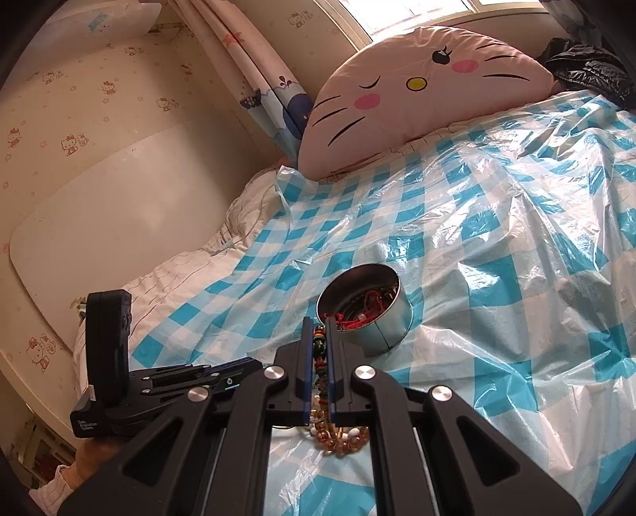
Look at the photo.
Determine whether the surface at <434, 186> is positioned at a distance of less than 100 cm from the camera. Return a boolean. True
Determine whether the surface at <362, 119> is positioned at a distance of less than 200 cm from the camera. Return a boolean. True
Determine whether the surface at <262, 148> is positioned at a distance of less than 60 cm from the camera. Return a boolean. False
